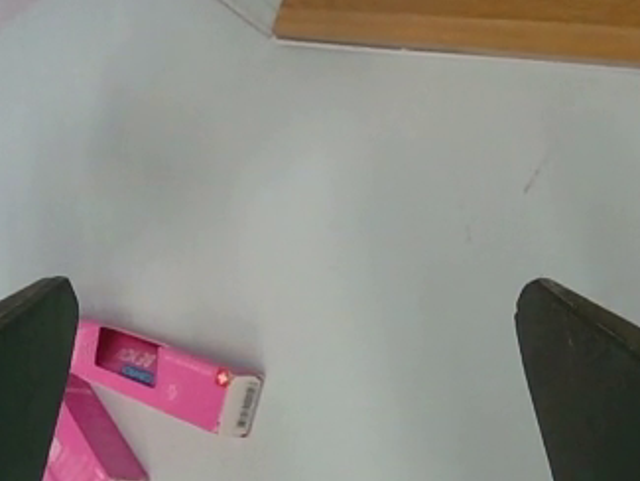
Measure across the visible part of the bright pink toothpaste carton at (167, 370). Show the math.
Actual size: about 3.7 cm
Edge pixels: (155, 407), (174, 349)
Apparent size = sqrt((174 - 155)^2 + (407 - 349)^2) = 61 px
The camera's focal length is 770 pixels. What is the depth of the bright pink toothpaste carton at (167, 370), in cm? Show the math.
Depth = focal length * actual size / apparent size = 770 * 3.7 / 61 = 46.7 cm
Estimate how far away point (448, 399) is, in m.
0.395
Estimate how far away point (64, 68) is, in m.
0.682
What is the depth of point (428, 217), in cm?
43.0
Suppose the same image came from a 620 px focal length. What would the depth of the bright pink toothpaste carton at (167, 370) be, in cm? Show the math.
Depth = focal length * actual size / apparent size = 620 * 3.7 / 61 = 37.6 cm
